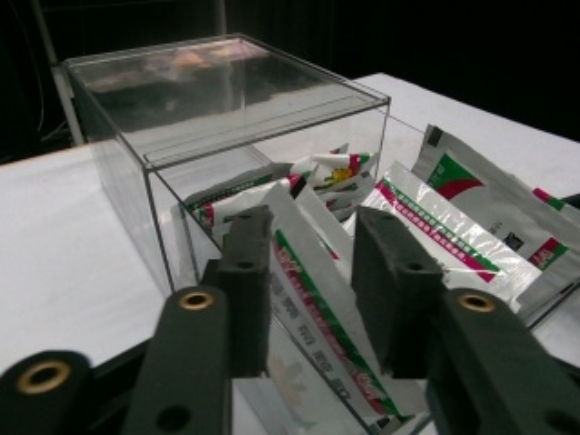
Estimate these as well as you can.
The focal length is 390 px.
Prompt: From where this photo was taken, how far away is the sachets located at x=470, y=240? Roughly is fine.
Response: 16 cm

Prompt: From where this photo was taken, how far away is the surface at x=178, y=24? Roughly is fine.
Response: 175 cm

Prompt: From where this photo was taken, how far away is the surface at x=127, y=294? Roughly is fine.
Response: 26 cm

